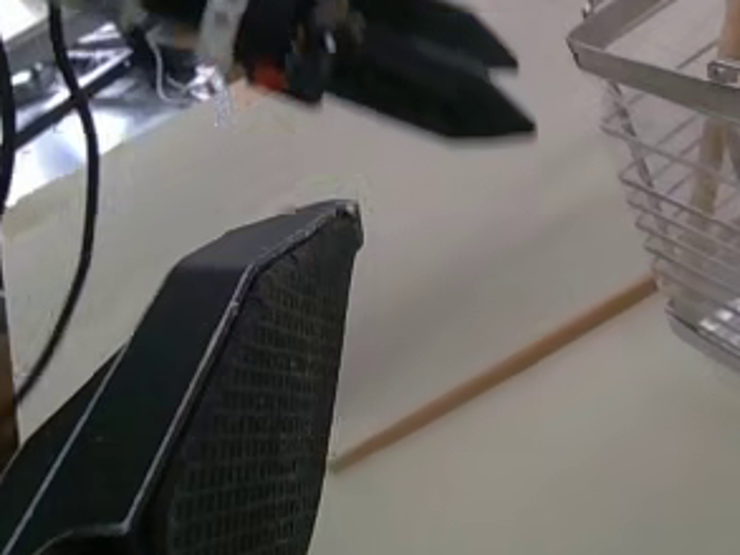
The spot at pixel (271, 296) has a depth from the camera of eight centimetres.
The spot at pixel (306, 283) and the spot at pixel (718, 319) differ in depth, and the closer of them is the spot at pixel (306, 283).
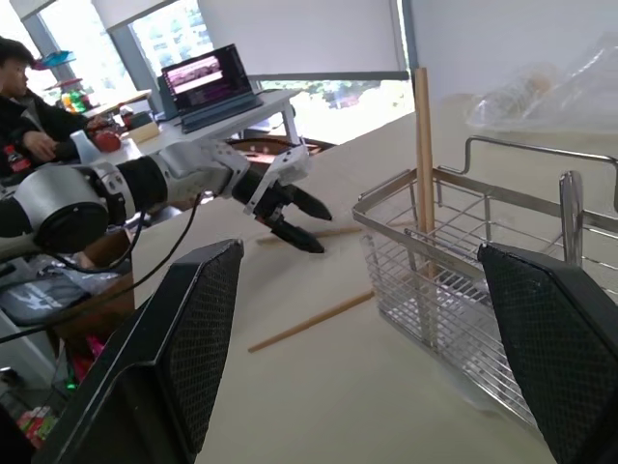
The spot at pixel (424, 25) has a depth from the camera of one hundred two centimetres.
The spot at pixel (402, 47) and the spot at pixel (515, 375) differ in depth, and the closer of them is the spot at pixel (515, 375).
